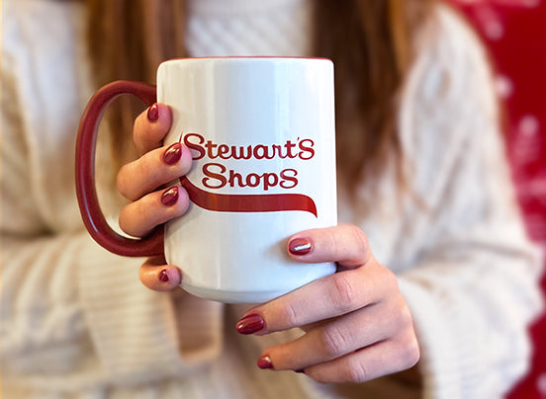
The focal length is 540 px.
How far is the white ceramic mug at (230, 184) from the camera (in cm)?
31.2
